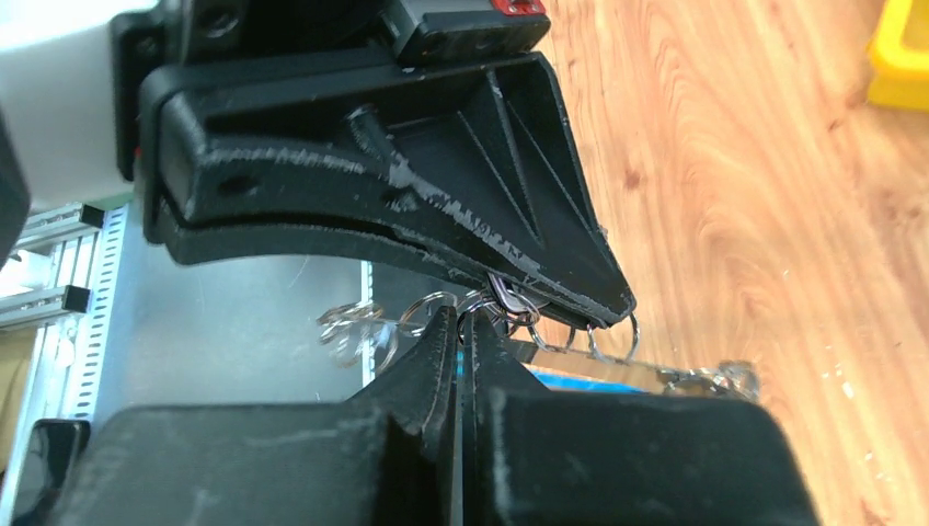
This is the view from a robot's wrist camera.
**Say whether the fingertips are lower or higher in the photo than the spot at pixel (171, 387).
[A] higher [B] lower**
A

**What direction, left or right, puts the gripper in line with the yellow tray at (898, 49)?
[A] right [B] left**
A

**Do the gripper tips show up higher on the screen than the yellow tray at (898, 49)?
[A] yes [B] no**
B

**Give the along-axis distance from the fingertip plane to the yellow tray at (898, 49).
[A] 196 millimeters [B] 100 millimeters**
A

